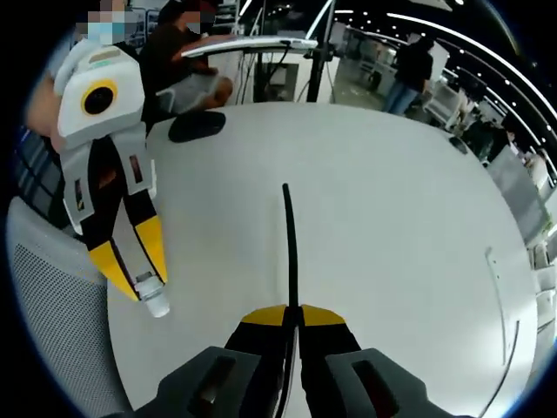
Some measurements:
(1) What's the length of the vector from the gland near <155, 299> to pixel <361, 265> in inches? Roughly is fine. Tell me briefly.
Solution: approx 7 in
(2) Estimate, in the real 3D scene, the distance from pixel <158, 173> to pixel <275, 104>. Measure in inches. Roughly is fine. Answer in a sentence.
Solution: They're about 11 in apart.
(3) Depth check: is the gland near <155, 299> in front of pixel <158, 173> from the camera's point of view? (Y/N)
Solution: Y
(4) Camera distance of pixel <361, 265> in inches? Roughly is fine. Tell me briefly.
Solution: Approximately 7 in.
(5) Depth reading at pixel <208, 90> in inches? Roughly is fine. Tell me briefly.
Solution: Looks like 34 in.
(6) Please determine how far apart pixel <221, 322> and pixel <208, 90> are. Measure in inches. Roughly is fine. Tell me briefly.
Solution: Straight line: 48 in.
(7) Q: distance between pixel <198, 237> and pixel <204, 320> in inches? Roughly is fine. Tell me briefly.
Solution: Close to 3 in.
